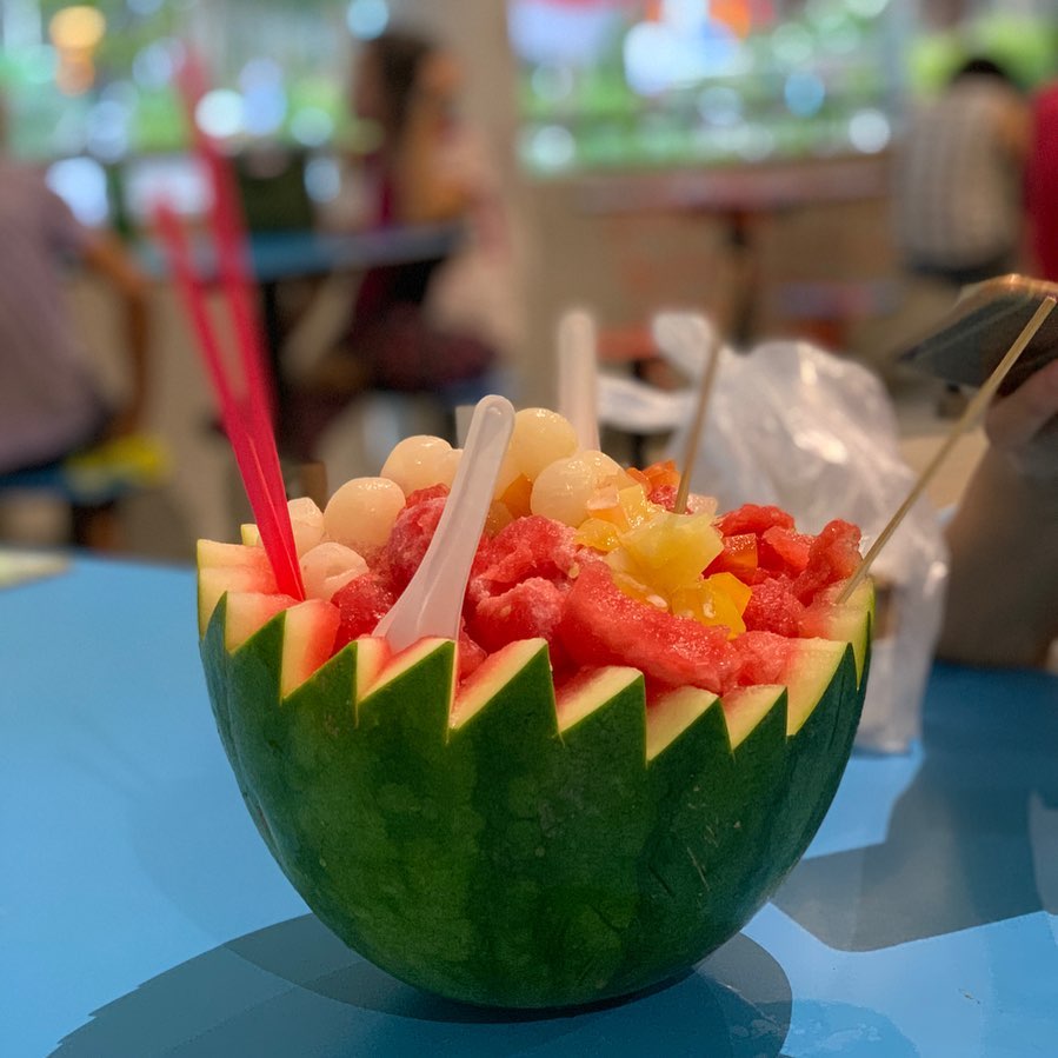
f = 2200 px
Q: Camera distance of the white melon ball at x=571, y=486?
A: 66.2 cm
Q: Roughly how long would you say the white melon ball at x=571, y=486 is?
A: 2.9 cm
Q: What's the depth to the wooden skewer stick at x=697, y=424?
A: 66.9 cm
